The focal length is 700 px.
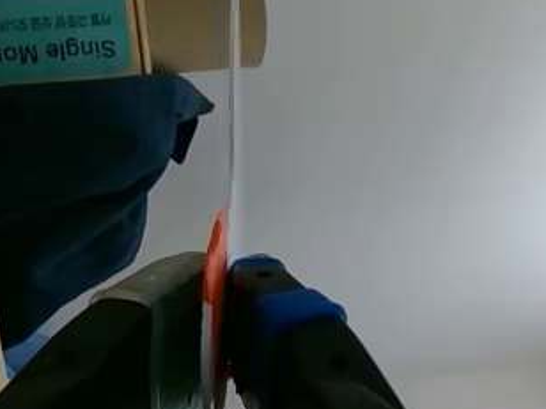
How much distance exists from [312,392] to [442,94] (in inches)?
49.21

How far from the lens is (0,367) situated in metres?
0.199

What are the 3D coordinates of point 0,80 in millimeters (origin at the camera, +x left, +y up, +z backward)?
(199, 90, -521)

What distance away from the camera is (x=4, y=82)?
1.711 feet

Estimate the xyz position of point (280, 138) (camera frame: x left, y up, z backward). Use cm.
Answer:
(-1.6, 12.4, -135.1)

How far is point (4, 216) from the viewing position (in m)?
0.533

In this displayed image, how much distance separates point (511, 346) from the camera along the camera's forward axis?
2271mm

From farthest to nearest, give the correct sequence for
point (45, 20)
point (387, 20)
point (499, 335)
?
point (499, 335) → point (387, 20) → point (45, 20)

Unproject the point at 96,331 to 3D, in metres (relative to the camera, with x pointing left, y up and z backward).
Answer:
(0.023, -0.017, -0.090)

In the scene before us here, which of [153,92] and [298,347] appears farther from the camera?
[153,92]

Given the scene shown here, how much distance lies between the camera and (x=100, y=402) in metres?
0.082

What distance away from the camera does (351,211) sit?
157.6cm

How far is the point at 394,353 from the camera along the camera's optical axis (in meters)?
2.263

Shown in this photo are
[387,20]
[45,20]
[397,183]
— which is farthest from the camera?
[397,183]

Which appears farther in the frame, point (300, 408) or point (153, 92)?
point (153, 92)

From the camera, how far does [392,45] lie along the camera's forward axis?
3.836ft

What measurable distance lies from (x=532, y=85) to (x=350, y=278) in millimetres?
756

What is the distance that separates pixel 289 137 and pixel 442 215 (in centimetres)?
46.5

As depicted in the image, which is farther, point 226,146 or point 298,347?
point 226,146

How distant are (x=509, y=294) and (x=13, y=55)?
171.5cm

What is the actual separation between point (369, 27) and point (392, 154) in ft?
1.137

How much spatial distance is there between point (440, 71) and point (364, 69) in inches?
5.36

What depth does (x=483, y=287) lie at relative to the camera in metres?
1.915
